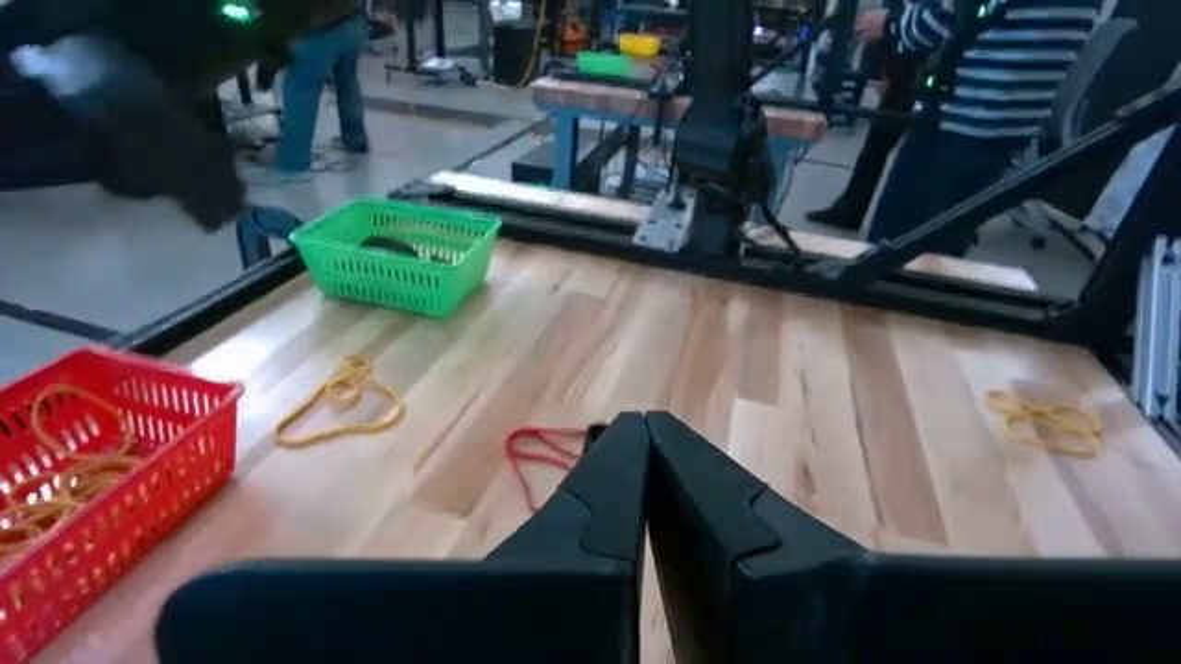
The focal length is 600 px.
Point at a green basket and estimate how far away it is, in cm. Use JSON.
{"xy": [379, 277], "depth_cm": 49.9}
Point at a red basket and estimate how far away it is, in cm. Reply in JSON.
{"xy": [178, 408], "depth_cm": 33.7}
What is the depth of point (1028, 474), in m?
0.397
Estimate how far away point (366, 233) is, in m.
0.586
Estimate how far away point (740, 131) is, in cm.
53.0
